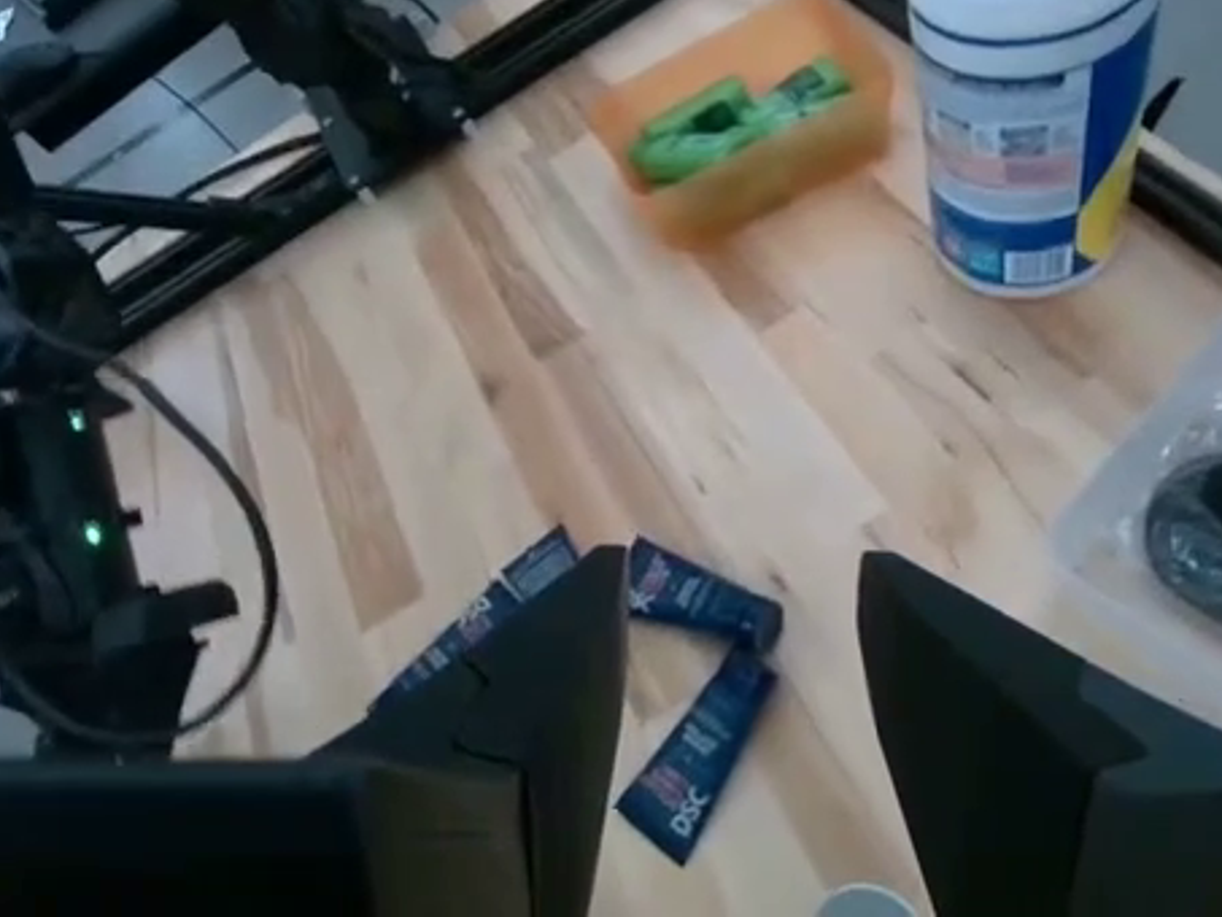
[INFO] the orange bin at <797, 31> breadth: 19.0cm
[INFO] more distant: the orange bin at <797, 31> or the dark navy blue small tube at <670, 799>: The orange bin
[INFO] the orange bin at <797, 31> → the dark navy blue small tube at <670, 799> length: 52.5cm
